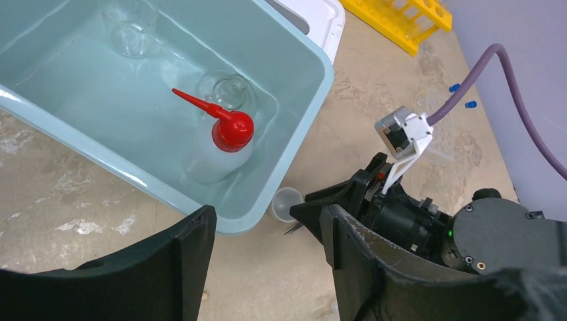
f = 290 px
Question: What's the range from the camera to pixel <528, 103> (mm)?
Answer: 654 millimetres

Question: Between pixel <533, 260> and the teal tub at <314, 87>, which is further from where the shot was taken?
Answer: The teal tub at <314, 87>

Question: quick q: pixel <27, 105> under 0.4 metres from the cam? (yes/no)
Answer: Yes

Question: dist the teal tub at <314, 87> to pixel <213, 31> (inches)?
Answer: 5.5 inches

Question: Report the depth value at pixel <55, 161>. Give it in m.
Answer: 0.301 metres

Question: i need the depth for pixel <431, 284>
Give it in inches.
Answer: 1.8 inches

